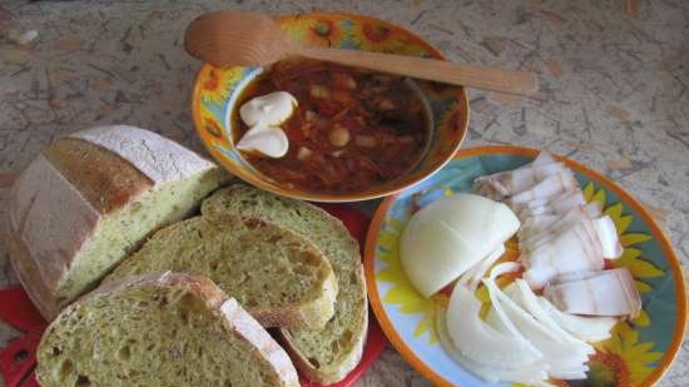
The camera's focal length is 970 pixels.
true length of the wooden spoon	0.252 metres
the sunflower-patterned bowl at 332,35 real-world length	0.198 metres
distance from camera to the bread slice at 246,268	0.628 metres
